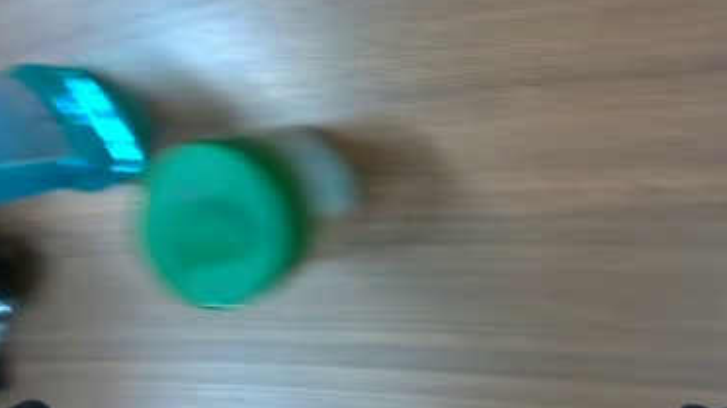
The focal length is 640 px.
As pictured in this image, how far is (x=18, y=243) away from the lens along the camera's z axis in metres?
0.386

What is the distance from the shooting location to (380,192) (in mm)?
304

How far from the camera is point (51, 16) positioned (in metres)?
0.349

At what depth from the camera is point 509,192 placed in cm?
28.4

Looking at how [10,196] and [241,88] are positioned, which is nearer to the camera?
[10,196]

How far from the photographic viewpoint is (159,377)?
1.208 ft

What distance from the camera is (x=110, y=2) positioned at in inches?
13.18

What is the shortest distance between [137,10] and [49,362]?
0.736 ft

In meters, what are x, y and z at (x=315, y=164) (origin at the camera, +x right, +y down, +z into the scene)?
(-0.020, -0.016, 0.263)

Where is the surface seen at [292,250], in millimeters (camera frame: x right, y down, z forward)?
(-26, 17, 233)

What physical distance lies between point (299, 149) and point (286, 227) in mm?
45

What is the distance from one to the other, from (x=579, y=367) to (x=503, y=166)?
9.8 cm

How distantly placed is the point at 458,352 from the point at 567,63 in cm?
14.2

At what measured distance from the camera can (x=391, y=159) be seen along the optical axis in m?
0.300

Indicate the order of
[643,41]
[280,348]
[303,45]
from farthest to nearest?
[280,348] → [303,45] → [643,41]

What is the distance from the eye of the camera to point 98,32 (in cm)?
34.1

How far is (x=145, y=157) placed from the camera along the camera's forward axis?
33.3cm

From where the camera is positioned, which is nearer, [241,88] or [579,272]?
[579,272]

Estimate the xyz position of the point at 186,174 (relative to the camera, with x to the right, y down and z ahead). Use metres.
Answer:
(-0.066, -0.011, 0.238)

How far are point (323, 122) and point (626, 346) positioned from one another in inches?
6.79

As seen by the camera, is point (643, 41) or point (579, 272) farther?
point (579, 272)

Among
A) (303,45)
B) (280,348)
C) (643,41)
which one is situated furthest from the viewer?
(280,348)

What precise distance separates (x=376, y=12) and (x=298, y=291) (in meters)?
0.144
